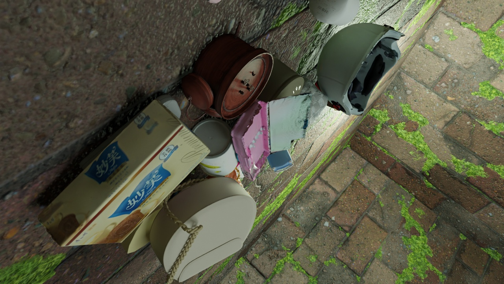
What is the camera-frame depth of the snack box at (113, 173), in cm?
50.9
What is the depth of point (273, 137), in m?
0.667
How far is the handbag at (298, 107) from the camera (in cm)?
90.7
